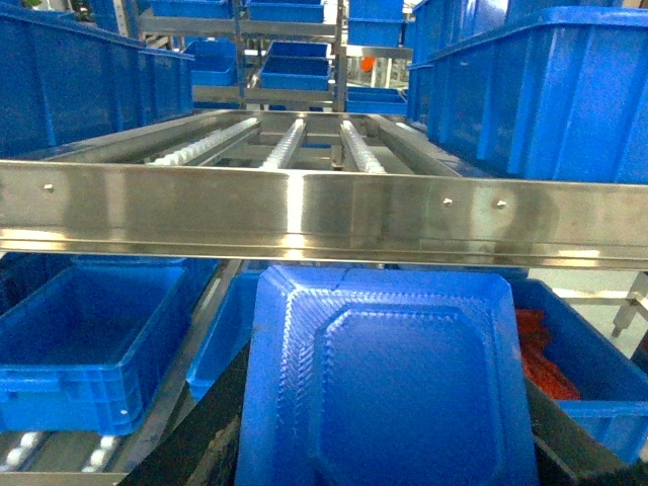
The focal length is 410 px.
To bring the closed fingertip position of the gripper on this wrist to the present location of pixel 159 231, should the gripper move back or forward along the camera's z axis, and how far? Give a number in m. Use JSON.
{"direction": "forward", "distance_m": 0.338}

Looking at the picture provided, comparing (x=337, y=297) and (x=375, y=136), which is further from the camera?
(x=375, y=136)

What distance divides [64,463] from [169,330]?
31.2 cm

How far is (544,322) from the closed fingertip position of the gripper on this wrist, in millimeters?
1116

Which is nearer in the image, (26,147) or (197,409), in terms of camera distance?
(197,409)

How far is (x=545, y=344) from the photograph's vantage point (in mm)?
1037

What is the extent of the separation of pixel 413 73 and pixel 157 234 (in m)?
0.897

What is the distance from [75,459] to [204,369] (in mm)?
283

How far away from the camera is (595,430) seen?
24.36 inches

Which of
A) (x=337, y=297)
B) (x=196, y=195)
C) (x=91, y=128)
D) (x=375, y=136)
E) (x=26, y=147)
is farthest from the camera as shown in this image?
(x=375, y=136)

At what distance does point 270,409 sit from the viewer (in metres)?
0.062

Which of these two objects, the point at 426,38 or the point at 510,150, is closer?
the point at 510,150

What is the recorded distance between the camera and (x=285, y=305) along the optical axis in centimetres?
6.5

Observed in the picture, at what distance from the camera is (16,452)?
73.2cm

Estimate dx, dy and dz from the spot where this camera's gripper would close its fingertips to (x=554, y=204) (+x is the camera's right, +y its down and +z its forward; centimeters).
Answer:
(22.2, -7.5, 32.5)

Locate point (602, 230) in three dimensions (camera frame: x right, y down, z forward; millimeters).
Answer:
(291, -26, 440)

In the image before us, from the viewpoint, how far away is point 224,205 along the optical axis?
1.397 ft

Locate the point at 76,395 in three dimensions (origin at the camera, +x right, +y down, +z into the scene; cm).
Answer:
(-45.5, 25.1, 72.1)

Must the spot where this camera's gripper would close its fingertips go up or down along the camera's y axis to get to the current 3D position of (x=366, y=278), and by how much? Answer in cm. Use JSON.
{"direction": "up", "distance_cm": 1.9}

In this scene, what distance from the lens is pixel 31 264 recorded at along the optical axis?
1.122 meters

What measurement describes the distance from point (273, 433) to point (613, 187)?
1.546 ft

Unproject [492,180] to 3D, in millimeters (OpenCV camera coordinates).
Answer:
(162, -75, 417)

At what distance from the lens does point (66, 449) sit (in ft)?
2.487

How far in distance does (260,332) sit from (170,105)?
113.1 centimetres

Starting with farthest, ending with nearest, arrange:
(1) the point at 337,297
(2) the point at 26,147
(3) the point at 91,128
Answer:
(3) the point at 91,128, (2) the point at 26,147, (1) the point at 337,297

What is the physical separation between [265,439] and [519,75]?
47.2 cm

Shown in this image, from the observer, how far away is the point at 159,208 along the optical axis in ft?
1.402
